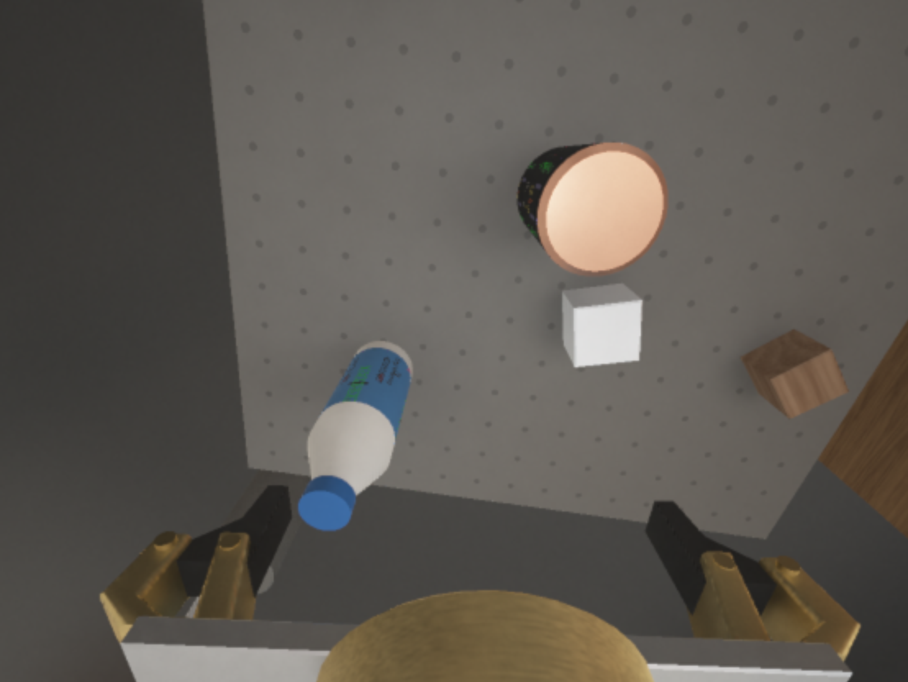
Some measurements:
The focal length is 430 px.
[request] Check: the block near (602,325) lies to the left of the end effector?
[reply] Nope.
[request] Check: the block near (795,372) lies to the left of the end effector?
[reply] Nope.
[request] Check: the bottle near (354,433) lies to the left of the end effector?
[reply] Yep.
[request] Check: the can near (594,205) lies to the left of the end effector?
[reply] Nope.
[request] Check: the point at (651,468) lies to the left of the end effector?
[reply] Nope.
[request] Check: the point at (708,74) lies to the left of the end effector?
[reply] Nope.
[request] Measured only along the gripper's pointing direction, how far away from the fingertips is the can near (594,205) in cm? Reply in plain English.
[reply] 13.9 centimeters or so.
